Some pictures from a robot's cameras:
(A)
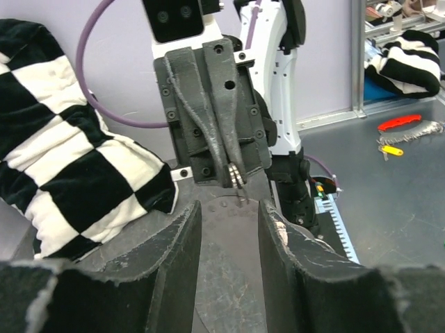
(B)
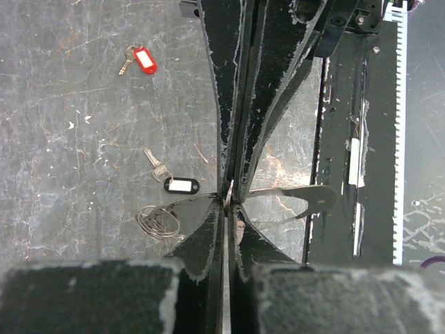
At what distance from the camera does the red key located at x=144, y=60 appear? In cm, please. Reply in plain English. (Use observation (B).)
Relative to the camera, the red key located at x=144, y=60 sits at a depth of 45.7 centimeters.
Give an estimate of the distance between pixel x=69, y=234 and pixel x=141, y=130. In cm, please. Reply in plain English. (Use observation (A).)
The distance of pixel x=69, y=234 from pixel x=141, y=130 is about 37.0 centimeters.
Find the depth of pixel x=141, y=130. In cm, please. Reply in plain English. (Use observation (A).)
Pixel x=141, y=130 has a depth from the camera of 93.0 centimeters.
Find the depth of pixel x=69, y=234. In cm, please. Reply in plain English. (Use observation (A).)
The range from the camera to pixel x=69, y=234 is 69.4 centimeters.
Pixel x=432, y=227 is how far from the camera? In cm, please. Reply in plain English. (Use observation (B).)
Pixel x=432, y=227 appears at a camera distance of 40.3 centimeters.
